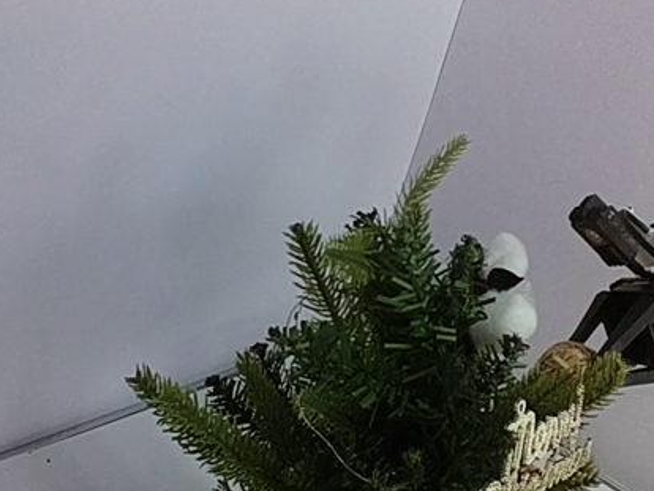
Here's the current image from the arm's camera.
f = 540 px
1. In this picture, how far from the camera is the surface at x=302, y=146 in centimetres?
68.9
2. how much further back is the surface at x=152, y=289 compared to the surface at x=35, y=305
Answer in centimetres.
12.0
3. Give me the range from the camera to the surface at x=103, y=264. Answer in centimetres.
52.2
